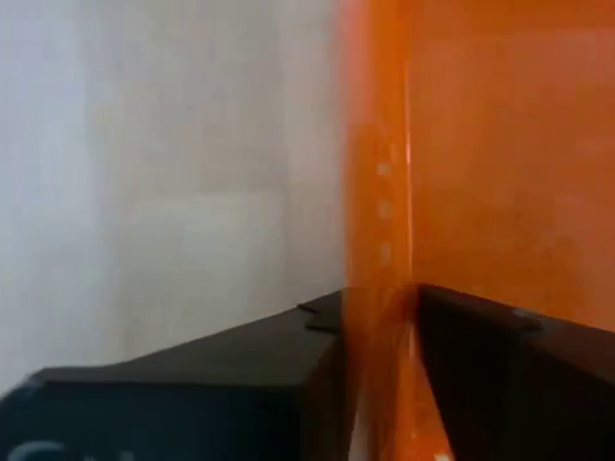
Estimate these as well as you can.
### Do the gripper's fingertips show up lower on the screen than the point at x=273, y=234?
Yes.

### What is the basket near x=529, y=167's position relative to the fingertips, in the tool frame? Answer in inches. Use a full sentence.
Relative to the jaws and in their own frame, the basket near x=529, y=167 is 1.4 in to the right, 1.4 in up and 0.4 in forward.

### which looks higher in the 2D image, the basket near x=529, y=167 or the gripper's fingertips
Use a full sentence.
In the 2D image, the basket near x=529, y=167 appears higher than the gripper's fingertips.

